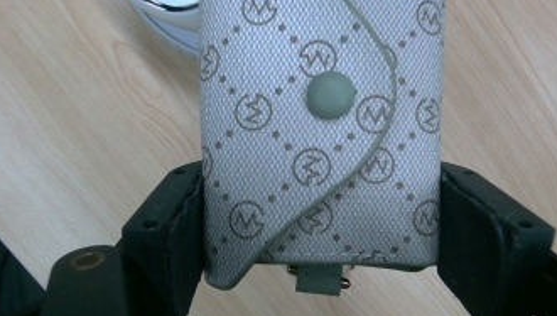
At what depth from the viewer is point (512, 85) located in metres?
0.258

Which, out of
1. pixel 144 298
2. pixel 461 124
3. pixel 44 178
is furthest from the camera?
pixel 461 124

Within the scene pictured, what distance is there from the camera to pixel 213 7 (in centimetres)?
7.6

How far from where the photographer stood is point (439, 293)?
24.9cm

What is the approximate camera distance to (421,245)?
78 millimetres

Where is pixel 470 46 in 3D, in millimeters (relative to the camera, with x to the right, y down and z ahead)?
(136, -79, 256)

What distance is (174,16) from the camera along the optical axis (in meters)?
0.174

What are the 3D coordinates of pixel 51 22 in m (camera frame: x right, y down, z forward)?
(-0.145, -0.086, 0.237)

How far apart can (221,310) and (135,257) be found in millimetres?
189

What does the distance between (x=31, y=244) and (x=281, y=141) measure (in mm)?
228

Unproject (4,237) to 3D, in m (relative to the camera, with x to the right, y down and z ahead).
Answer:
(-0.170, 0.049, 0.230)

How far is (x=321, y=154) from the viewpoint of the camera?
74 millimetres

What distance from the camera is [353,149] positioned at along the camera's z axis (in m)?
0.074

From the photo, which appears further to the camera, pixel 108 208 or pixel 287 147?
pixel 108 208

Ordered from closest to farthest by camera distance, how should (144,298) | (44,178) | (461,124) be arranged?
(144,298) → (44,178) → (461,124)

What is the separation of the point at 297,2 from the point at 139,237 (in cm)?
5.4

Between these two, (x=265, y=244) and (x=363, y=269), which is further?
(x=363, y=269)

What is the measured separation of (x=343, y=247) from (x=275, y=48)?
44 millimetres

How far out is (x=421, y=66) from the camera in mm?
76

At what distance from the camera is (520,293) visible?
2.56 inches

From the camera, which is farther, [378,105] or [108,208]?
[108,208]

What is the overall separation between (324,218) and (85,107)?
21.3cm

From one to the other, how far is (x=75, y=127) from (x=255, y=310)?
16.5 cm
